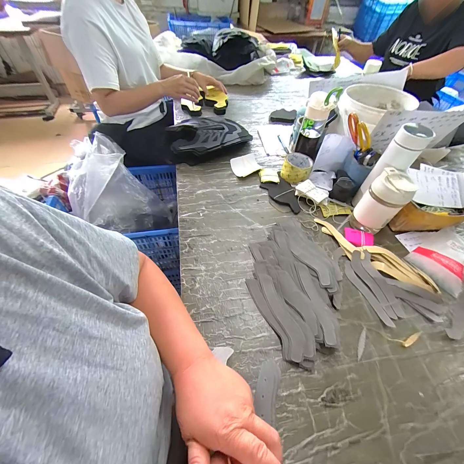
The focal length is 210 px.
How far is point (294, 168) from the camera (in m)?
0.649
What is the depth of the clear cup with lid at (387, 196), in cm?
52.1
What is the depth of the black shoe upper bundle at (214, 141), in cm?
79.9
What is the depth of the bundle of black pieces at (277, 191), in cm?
64.7
